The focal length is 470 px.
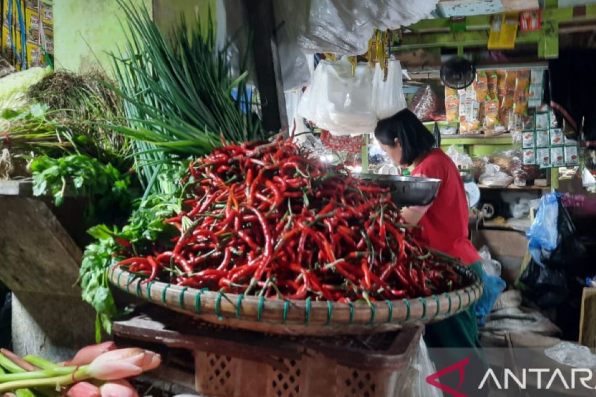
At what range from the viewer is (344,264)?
1151 mm

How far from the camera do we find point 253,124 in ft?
7.09

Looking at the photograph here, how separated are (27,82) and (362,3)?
5.86 feet

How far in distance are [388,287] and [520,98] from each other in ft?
19.8

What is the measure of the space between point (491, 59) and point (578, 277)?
2.52 metres

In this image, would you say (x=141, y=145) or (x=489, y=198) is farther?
(x=489, y=198)

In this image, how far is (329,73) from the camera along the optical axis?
4130 mm

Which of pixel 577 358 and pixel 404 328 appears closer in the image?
pixel 404 328

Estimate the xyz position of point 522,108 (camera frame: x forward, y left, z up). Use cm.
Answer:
(622, -299, 120)

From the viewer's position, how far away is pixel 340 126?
166 inches

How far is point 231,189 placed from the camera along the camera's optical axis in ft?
4.47

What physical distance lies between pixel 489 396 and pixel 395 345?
315 centimetres

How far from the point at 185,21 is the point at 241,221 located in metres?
1.42

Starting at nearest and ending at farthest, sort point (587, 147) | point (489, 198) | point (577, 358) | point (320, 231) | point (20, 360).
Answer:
1. point (320, 231)
2. point (20, 360)
3. point (577, 358)
4. point (587, 147)
5. point (489, 198)

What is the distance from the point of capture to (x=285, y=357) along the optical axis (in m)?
1.10

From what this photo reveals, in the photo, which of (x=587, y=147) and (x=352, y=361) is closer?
(x=352, y=361)

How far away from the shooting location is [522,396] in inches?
122

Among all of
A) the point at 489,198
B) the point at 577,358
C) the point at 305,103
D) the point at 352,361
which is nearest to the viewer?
the point at 352,361

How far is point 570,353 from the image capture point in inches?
140

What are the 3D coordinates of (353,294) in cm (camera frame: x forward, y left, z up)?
(110, -13, -22)

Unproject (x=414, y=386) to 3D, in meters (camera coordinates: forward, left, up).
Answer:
(1.70, -0.42, -0.68)

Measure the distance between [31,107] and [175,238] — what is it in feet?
3.09

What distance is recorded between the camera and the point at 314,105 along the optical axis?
4183 mm
